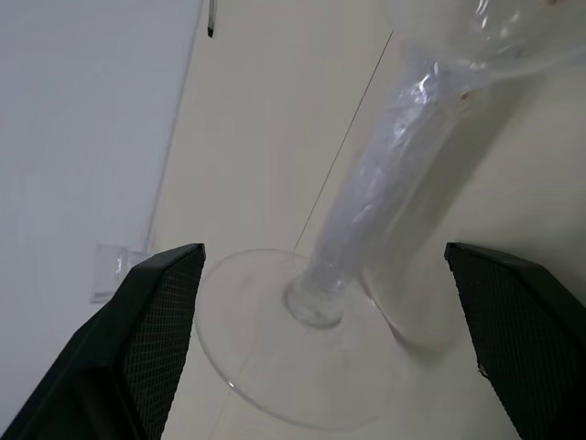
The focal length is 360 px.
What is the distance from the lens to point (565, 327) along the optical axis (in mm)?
61

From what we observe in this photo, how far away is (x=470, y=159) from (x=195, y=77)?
1.333 ft

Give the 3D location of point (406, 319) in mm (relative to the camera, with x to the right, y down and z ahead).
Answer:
(39, 33, 120)

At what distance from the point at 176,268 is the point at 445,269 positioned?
0.251 ft

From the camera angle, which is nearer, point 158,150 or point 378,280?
point 378,280

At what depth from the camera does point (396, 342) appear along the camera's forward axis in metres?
0.124

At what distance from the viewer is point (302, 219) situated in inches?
7.47

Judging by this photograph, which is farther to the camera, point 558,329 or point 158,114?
point 158,114

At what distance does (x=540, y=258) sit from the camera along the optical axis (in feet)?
0.290

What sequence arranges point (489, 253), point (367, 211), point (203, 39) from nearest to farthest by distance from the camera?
point (489, 253) < point (367, 211) < point (203, 39)

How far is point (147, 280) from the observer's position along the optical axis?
0.071 meters

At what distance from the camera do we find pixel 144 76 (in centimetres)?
44.4

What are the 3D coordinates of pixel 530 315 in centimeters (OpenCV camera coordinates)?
(4.5, 1.8, 6.7)

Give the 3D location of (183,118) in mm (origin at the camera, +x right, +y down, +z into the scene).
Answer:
(-140, -134, 471)

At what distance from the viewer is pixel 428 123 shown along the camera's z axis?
0.101m

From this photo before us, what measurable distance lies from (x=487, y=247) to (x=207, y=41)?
0.400m

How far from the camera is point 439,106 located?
0.098 metres

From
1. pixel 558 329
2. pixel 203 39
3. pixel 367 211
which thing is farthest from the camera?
pixel 203 39

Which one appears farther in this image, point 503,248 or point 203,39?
point 203,39

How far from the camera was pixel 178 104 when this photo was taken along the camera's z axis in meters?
0.482

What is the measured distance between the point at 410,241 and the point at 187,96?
0.419 meters
